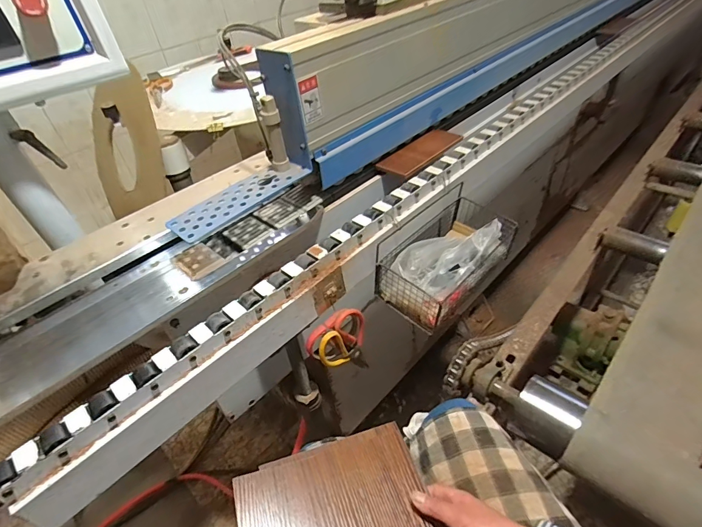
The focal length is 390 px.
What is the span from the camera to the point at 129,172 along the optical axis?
3.925ft

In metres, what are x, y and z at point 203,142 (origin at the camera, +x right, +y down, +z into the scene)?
(-0.450, -0.369, 1.200)

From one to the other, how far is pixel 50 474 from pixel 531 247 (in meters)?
2.055

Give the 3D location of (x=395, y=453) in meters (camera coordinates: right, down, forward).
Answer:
(0.058, 0.248, 0.513)

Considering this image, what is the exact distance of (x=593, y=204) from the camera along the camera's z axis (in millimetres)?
2318

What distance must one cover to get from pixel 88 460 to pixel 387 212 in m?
0.516

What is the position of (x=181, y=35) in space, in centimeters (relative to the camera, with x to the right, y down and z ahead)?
(-96.5, -130.0, 223.9)

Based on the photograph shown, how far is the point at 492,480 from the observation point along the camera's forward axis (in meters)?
0.485

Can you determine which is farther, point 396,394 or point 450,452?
point 396,394

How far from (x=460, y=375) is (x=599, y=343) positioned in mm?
638

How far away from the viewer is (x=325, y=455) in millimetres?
497

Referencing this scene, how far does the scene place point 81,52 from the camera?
1.843 feet

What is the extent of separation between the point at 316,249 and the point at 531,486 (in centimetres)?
41.4

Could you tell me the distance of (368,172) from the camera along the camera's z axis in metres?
0.762

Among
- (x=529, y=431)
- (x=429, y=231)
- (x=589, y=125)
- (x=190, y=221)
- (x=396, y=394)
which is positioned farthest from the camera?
(x=589, y=125)

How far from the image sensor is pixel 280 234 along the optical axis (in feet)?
2.395

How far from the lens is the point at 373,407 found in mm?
1292

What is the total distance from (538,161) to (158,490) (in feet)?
5.845

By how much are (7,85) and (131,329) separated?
0.377 m

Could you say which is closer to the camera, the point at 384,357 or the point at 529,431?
the point at 529,431

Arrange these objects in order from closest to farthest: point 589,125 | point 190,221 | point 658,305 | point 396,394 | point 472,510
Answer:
1. point 472,510
2. point 190,221
3. point 658,305
4. point 396,394
5. point 589,125

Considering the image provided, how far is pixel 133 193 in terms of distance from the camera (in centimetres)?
121.5

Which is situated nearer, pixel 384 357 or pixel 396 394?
pixel 384 357
